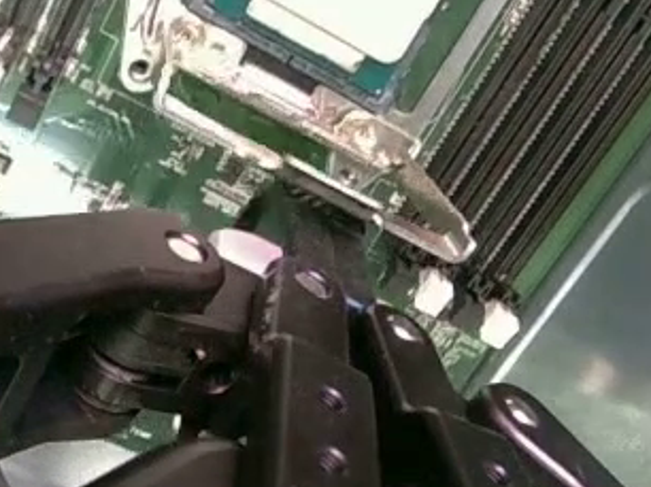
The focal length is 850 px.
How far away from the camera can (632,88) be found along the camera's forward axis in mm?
213

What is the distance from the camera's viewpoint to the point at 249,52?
0.189 metres

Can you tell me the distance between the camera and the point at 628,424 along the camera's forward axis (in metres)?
0.188

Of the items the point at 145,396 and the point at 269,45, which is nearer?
the point at 145,396

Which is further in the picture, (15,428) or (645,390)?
(645,390)

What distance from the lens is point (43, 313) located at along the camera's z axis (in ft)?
0.289

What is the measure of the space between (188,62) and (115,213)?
8.0 centimetres

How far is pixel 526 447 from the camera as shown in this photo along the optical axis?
0.114 m

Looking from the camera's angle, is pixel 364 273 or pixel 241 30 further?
pixel 241 30

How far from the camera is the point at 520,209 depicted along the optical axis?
0.220 metres

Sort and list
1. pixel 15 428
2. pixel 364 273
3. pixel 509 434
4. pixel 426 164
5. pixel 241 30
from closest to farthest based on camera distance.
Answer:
pixel 15 428, pixel 509 434, pixel 364 273, pixel 241 30, pixel 426 164

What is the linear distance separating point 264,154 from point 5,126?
0.200 feet

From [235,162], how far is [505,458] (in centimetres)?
11.9

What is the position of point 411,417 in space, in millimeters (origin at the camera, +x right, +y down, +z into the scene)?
(10, 22, 105)

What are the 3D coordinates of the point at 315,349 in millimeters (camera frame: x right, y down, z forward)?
(-1, 13, 102)

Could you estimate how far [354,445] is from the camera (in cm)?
8.8

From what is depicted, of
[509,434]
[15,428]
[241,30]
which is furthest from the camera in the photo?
[241,30]

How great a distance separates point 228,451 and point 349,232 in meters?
0.076

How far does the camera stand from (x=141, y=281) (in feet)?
0.340

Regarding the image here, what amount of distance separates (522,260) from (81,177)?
11.4cm

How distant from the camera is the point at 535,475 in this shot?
0.368ft

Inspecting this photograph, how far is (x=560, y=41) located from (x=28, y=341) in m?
0.155

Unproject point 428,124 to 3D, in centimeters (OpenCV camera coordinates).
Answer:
(2.4, -2.8, 20.6)
